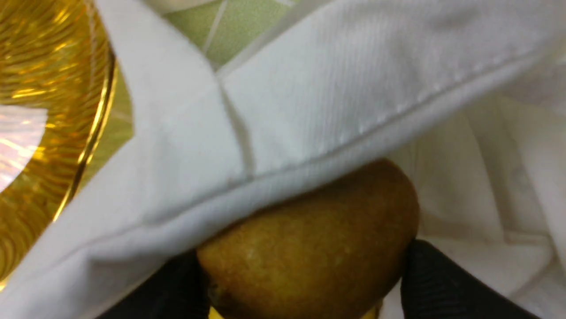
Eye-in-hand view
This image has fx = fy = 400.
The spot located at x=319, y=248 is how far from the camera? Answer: 9.2 cm
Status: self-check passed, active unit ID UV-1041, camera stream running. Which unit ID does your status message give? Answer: UV-1041
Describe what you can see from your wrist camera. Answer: A rounded brown object sits between the dark gripper fingers at the bottom, partly covered by a folded white cloth. A shiny amber, see-through dish is at the left edge, and a green surface with pale lines shows behind the cloth.
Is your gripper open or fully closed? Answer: It isn't fully closed, as its dark fingers are spread apart with something between them.
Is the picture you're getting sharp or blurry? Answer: Somewhat blurry
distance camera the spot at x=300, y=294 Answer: 9.0 cm
